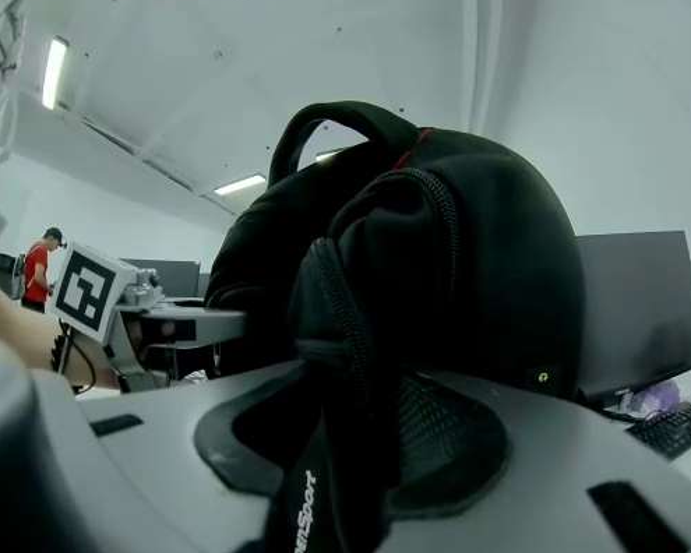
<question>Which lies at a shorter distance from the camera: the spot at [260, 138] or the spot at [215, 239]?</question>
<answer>the spot at [260, 138]</answer>
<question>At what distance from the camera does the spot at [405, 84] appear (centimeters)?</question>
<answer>170cm</answer>
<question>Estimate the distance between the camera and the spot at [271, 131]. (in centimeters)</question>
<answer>250cm</answer>
